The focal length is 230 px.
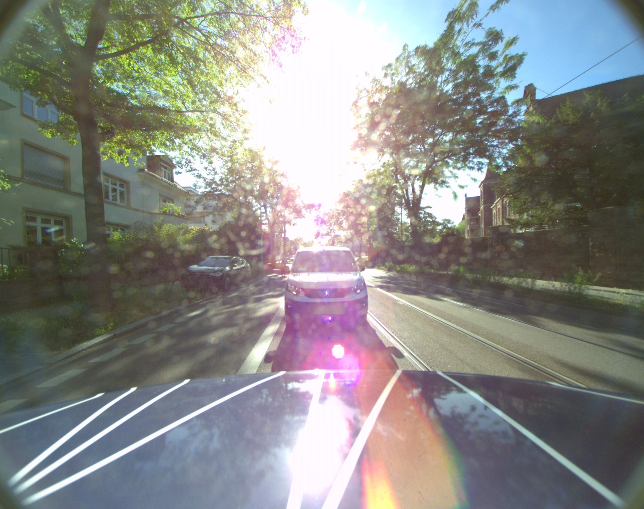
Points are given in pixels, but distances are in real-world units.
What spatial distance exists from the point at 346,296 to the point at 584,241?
10582 mm

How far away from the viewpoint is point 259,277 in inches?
653

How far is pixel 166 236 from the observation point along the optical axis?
57.5 feet

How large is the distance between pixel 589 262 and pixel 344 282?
1025cm

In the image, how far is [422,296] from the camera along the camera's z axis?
887 cm

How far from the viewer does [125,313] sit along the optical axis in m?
5.77

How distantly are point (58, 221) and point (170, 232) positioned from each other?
6108 millimetres

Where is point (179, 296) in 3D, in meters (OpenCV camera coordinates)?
(-5.09, 1.39, 8.00)

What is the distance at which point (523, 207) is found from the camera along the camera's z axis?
16.8m

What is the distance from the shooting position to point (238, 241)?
88.1ft

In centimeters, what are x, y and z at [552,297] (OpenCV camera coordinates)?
(707, 125, 696)

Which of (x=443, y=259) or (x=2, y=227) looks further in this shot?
(x=443, y=259)

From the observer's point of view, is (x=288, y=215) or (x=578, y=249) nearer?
(x=578, y=249)

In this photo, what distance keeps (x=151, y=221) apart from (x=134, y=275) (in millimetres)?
10455

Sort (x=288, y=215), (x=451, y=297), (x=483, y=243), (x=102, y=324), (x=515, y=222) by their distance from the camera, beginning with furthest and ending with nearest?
(x=288, y=215) > (x=515, y=222) > (x=483, y=243) > (x=451, y=297) > (x=102, y=324)

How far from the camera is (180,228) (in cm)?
1867

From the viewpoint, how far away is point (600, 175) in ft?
35.5

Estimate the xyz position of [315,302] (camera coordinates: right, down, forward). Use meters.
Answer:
(-0.14, 0.85, 4.26)

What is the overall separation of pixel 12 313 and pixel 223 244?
2180cm

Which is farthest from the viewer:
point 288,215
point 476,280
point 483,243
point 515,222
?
point 288,215

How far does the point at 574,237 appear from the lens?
8.94 m

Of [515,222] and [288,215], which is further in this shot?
[288,215]

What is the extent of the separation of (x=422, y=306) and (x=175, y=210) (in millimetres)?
21351
